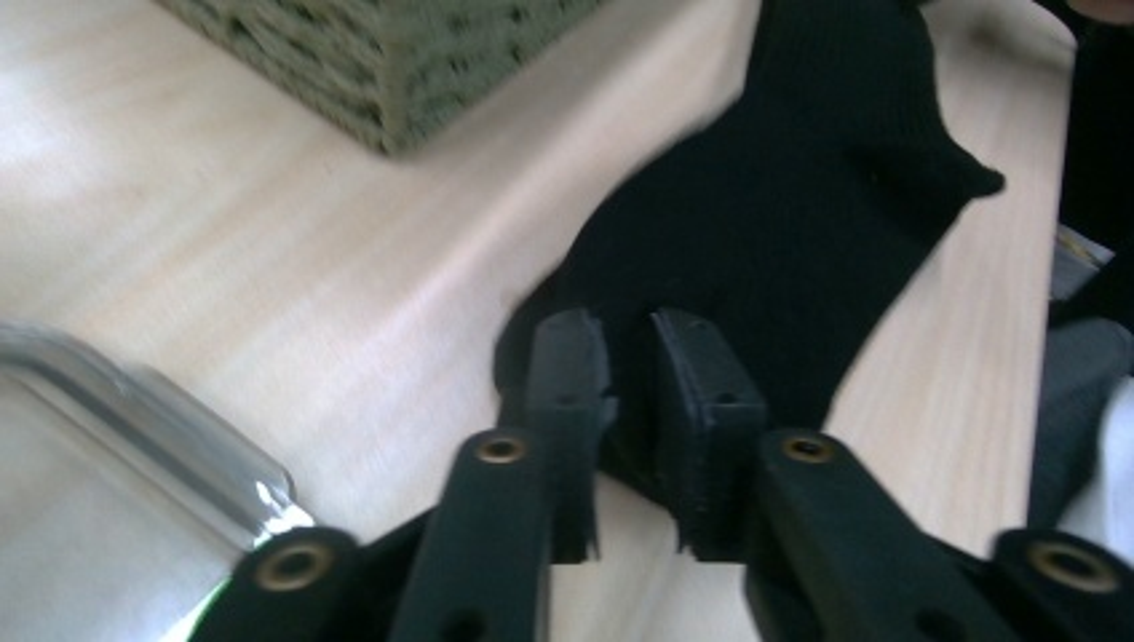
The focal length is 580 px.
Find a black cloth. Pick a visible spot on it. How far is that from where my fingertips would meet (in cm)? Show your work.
Where the fingertips would meet: at (617, 359), depth: about 11.4 cm
Black cloth: at (774, 228), depth: about 17.6 cm
Forward = object depth - fingertip depth = 17.6 - 11.4 = 6.2 cm
Right of the fingertips: about 5.3 cm
Down from the fingertips: about -3.6 cm
Distance = sqrt(forward^2 + right^2 + down^2) = sqrt(6.2^2 + 5.3^2 + (-3.6)^2) = 8.9 cm
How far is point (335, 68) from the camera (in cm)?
14.8
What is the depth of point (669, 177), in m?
0.181
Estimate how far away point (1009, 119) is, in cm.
27.2
